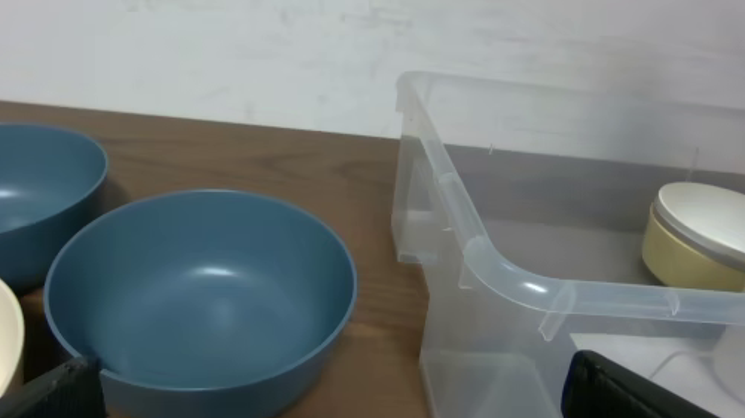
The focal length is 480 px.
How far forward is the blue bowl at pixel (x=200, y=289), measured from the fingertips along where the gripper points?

0.21 m

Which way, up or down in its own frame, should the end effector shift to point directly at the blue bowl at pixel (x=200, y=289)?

down

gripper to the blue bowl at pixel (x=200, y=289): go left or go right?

left

